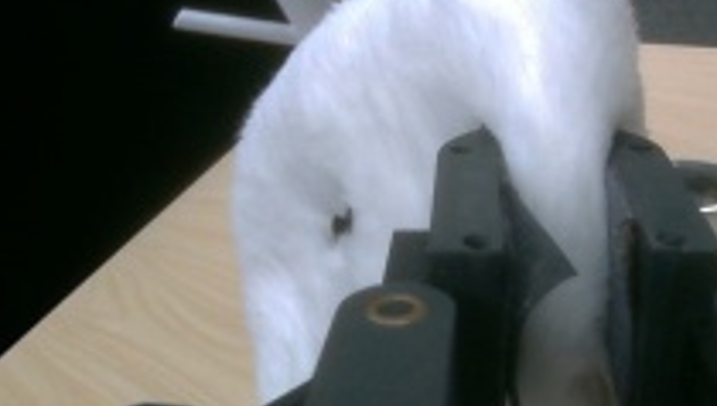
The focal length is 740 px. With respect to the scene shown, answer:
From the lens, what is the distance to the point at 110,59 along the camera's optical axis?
125.0 cm

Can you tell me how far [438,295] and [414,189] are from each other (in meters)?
0.039

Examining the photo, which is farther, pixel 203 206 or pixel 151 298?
pixel 203 206

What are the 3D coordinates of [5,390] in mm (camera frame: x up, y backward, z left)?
(-129, -572, 241)

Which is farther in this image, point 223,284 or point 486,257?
point 223,284

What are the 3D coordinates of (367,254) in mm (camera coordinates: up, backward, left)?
(-9, -132, -2)

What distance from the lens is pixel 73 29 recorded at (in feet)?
3.963

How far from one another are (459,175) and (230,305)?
1.487 ft

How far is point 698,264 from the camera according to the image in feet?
0.232

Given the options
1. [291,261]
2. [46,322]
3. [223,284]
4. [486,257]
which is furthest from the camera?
[46,322]

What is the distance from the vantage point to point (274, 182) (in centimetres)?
15.0

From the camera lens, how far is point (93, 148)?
125.0 cm

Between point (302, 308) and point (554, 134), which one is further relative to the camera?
point (302, 308)

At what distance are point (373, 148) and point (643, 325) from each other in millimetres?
53

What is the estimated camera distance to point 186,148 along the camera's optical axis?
1.366 m

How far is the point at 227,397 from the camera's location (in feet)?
1.516

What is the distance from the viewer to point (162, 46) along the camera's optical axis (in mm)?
1303

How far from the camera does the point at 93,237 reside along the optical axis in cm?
127.2

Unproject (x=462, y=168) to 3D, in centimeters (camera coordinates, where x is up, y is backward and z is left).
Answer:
(0.4, -8.7, -1.2)

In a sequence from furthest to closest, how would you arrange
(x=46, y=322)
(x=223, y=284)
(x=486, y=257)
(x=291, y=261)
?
(x=46, y=322)
(x=223, y=284)
(x=291, y=261)
(x=486, y=257)

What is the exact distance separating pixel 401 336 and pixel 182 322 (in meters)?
0.488

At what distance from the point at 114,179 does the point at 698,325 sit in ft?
4.210

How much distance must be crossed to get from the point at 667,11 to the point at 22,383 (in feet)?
5.241
